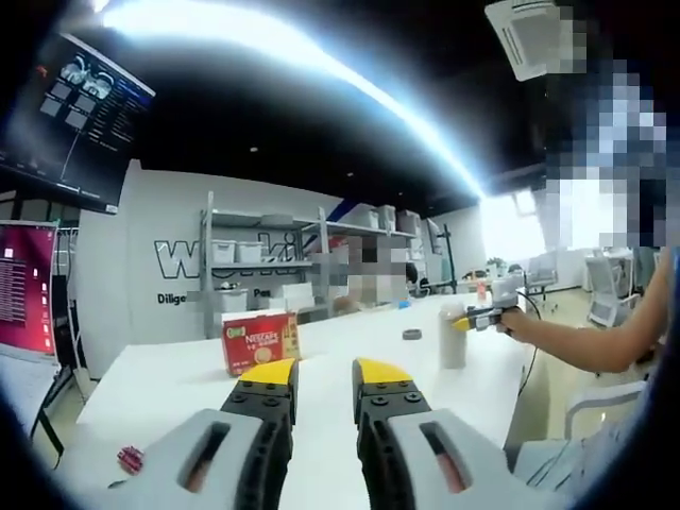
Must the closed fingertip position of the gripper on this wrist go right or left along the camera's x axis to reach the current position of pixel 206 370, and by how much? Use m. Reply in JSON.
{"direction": "left", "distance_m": 0.403}

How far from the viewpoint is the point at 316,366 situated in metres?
0.63

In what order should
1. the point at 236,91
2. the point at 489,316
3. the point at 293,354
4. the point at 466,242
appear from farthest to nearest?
1. the point at 466,242
2. the point at 236,91
3. the point at 293,354
4. the point at 489,316

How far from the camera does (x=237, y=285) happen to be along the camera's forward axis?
2178mm

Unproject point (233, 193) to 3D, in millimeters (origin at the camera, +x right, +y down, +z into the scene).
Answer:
(-1395, -893, 2823)

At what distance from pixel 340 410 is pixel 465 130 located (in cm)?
337.8

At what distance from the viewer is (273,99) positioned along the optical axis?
1.75 meters

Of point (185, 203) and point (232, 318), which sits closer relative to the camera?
point (232, 318)

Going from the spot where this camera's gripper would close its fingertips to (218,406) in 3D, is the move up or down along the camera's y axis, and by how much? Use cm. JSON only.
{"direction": "down", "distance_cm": 27.3}

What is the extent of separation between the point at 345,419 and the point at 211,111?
2.54 metres

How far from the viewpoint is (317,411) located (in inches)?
14.44

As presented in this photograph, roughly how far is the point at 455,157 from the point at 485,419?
3.56 m

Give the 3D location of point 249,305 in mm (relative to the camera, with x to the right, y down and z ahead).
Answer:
(-1107, 627, 2768)

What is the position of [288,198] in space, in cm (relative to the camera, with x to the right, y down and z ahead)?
(-71.3, -95.3, 344.6)

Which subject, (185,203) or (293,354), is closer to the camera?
(293,354)

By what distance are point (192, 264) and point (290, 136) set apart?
76.79 inches

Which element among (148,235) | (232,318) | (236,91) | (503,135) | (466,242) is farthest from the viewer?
(466,242)

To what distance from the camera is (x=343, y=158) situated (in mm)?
3004

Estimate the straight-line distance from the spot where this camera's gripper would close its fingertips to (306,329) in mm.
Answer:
1143

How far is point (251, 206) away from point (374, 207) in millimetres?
2743

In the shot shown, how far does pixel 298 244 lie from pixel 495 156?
3801 millimetres

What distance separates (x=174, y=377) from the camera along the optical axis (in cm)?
46.8

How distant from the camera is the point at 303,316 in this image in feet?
9.48

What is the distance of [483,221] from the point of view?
4.41 metres

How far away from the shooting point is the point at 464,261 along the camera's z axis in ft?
15.51

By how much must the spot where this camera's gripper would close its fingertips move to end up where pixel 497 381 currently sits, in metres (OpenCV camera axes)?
(0.351, 0.212, 0.197)

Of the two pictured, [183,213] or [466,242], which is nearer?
[183,213]
